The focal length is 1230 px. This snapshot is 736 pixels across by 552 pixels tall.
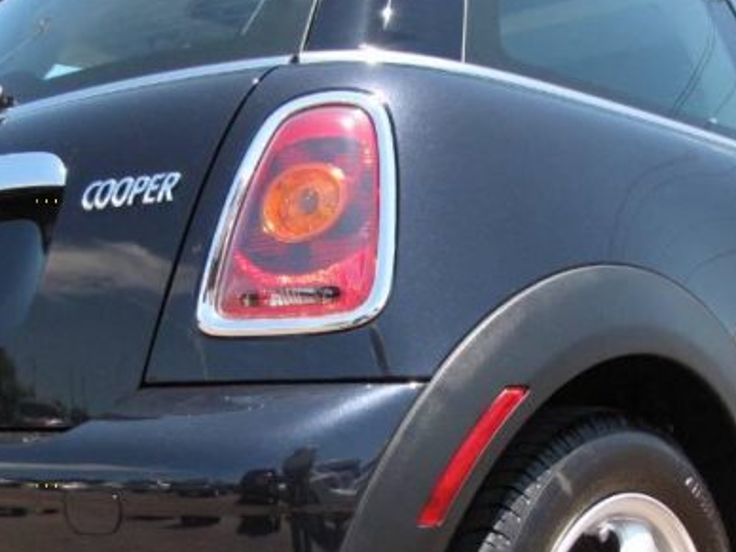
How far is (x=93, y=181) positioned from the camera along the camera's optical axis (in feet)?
6.13

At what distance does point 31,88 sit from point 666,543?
54.2 inches

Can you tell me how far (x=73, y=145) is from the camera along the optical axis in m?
1.94

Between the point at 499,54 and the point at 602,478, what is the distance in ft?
2.33

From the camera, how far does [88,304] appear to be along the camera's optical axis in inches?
70.2

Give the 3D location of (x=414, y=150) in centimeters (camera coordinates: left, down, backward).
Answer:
(-6, -17, -171)

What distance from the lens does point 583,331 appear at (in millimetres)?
1794

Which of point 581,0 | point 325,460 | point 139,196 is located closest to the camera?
point 325,460

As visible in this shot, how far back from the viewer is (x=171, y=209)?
1753 mm

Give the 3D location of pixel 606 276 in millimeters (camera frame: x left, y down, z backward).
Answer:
(-363, 0, -1878)

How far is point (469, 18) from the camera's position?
6.61ft

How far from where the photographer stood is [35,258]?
1.90 meters

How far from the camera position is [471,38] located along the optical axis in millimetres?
1996

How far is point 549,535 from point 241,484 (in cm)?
46

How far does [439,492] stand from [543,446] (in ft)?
0.88

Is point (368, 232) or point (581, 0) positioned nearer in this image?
point (368, 232)

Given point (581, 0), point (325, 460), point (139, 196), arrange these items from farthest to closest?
1. point (581, 0)
2. point (139, 196)
3. point (325, 460)

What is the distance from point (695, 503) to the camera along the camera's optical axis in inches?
77.4

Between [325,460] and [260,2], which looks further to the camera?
[260,2]

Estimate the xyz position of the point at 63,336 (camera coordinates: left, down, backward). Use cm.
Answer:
(44, 9, -179)

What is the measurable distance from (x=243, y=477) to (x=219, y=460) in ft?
0.14

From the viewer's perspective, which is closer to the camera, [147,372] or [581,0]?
[147,372]

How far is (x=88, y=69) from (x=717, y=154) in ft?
3.82
